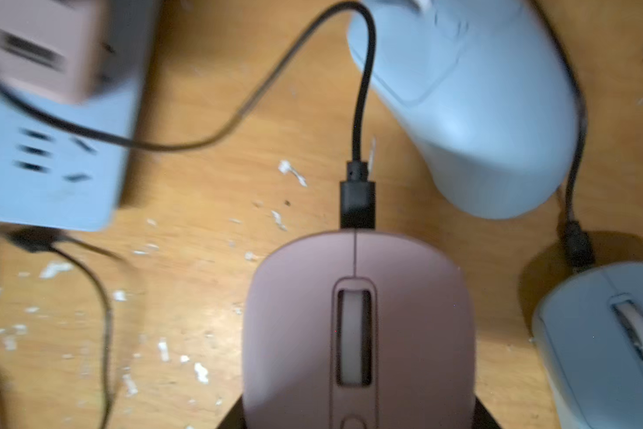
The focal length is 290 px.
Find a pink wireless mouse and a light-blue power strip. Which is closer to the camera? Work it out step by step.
Pink wireless mouse: pixel (313, 367), depth ≈ 6.5 cm
Light-blue power strip: pixel (47, 178), depth ≈ 12.9 cm
Depths: 6.5 < 12.9
Closer to the camera: pink wireless mouse
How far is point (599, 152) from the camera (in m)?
0.127
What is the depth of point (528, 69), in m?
0.098
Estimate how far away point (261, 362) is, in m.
0.067
